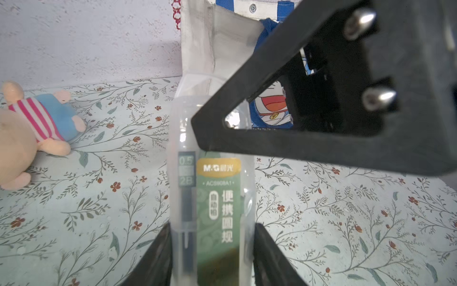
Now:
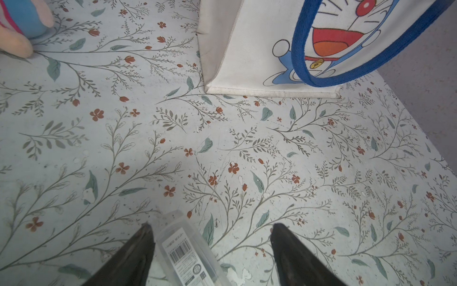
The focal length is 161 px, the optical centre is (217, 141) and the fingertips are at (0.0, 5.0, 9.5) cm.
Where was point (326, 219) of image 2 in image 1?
[315, 240]
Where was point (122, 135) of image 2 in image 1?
[135, 198]
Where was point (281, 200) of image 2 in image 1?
[271, 229]
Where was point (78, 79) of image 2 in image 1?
[101, 162]
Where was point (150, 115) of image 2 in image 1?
[155, 178]
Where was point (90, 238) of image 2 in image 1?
out of view
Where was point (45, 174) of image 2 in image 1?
[80, 241]
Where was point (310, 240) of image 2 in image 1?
[303, 262]
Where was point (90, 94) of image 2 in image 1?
[110, 171]
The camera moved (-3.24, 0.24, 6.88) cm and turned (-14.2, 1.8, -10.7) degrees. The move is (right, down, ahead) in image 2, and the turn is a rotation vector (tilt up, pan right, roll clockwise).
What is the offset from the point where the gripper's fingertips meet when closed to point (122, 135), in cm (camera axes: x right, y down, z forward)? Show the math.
In image 1: (135, 198)
Lens distortion: small
With the camera's turn undone = (135, 198) rotated by (14.2, -1.8, 10.7) degrees = (127, 141)
Disparity in y = 141 − 135 = 6 px, too small to triangulate
Estimated depth ≈ 21.1 cm
Right of the camera = (x − centre x) × depth ÷ focal length = (122 − 217) × 21.1 ÷ 161 = -12.5 cm
Down from the camera = (y − centre y) × depth ÷ focal length = (135 − 141) × 21.1 ÷ 161 = -0.8 cm
From the fingertips = (right, down, depth) − fingertips = (-12.5, -0.8, 21.1) − (0.0, 5.0, 9.5) = (-12.5, -5.8, 11.6) cm
Is that point where the fingertips would close? no
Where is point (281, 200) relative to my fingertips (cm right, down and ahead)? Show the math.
In image 1: (271, 229)
Lens distortion: small
With the camera's turn undone = (271, 229) rotated by (14.2, -1.8, 10.7) degrees = (249, 189)
Disparity in x = 249 − 281 = -32 px
Pixels from centre = 249 − 217 = 32 px
Depth = (focal length × move right − pixels from centre × move ahead) ÷ disparity = (161 × (-3.24) − 32 × 6.88) ÷ (-32) = (-521.64 − 220.16) ÷ (-32) = -741.8 ÷ (-32) = 23.2 cm
Right of the camera ≈ 9.3 cm
Down from the camera ≈ 8.0 cm
From the fingertips = (right, down, depth) − fingertips = (9.3, 8.0, 23.2) − (0.0, 5.0, 9.5) = (9.3, 3.0, 13.7) cm
Is that point where the fingertips would close? no
